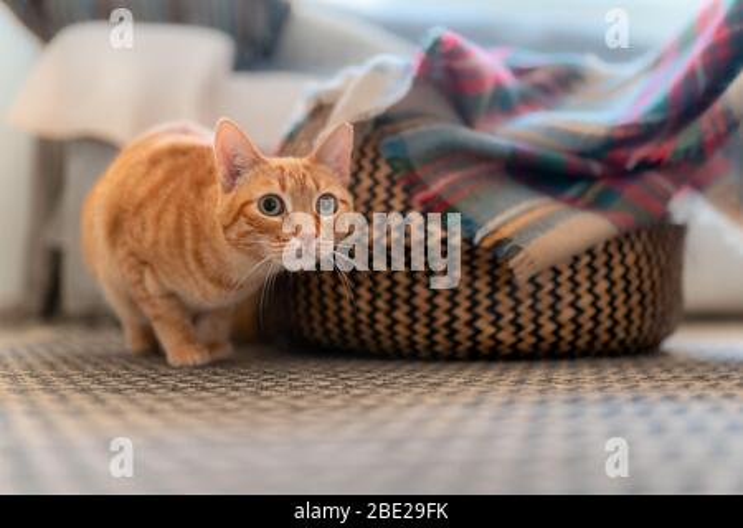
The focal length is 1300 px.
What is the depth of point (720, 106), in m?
1.221
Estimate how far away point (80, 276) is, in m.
1.523
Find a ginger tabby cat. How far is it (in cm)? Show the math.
Position in the image: (200, 231)
Endpoints: (111, 304), (349, 126)
Size in the image = sqrt((349 - 111)**2 + (304 - 126)**2) = 297 px
Real size ~ 26.9 cm
Distance from the camera = focal length * real size / size in the image = 1300 * 26.9 / 297 = 117.7 cm
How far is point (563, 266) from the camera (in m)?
1.190
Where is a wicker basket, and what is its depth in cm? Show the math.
Position in the image: (491, 294)
Endpoints: (293, 284), (679, 304)
Size in the image = sqrt((679 - 293)**2 + (304 - 284)**2) = 387 px
Real size ~ 35.6 cm
Distance from the camera = focal length * real size / size in the image = 1300 * 35.6 / 387 = 119.6 cm
